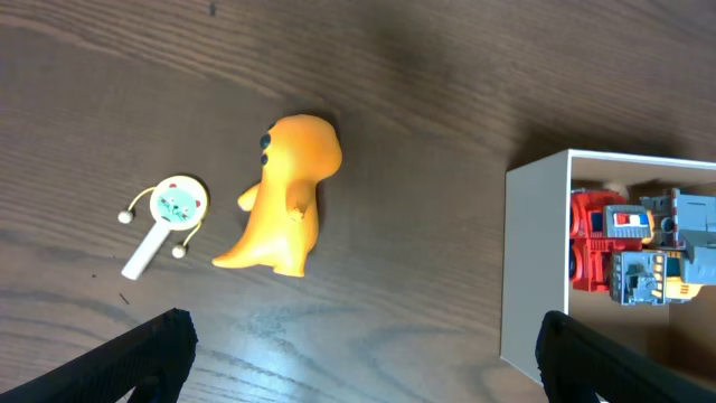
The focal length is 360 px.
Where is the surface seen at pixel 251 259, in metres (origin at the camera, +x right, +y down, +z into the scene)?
(-0.088, 0.046, 0.289)

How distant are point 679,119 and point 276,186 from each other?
0.443 m

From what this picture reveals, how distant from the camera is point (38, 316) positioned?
0.321 meters

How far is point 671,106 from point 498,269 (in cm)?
27.3

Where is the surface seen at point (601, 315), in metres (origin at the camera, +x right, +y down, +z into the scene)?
(0.245, 0.116, 0.367)

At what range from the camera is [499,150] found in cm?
37.7

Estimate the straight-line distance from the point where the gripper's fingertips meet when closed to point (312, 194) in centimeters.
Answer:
21.5

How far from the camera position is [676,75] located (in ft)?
1.329

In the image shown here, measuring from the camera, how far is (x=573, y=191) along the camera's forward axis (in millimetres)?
346

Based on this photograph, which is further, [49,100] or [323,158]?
[49,100]

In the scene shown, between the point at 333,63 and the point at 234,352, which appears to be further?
the point at 333,63

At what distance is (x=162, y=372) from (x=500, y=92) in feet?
1.276

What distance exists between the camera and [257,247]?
0.944 ft

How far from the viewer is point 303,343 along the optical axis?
34.0 cm

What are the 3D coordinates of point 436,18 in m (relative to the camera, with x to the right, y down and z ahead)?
(0.080, -0.195, 0.385)

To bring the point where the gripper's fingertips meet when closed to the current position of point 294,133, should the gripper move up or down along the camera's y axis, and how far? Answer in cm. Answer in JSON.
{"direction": "up", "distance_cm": 9.0}

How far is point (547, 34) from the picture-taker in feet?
1.297

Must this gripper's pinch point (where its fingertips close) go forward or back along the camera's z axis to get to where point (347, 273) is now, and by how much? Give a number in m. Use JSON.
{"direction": "forward", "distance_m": 0.255}

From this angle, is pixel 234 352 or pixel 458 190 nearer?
pixel 234 352

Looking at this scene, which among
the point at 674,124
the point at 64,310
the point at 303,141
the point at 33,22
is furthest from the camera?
the point at 674,124

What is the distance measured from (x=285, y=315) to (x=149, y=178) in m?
0.182

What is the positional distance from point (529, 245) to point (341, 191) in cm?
17.7

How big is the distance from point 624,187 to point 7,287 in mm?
600

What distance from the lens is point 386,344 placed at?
13.68 inches

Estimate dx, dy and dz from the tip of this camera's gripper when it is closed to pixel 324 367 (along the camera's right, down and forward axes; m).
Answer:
(-0.033, 0.122, 0.245)

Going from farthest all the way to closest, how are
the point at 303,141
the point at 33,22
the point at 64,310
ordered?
the point at 33,22 → the point at 64,310 → the point at 303,141

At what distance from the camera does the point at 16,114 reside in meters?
0.336
